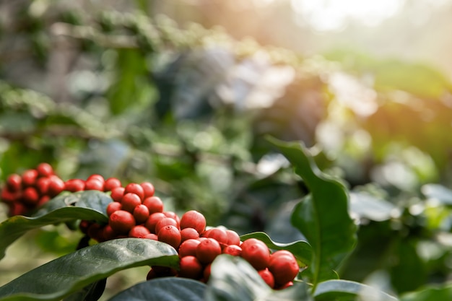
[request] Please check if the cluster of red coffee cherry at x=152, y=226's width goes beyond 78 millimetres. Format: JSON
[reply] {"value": false}
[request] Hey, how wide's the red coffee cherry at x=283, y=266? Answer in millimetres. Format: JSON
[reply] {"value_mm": 13}
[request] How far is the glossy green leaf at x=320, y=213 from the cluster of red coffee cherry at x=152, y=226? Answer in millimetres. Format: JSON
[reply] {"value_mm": 81}
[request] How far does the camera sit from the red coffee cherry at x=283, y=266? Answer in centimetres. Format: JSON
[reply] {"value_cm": 29}
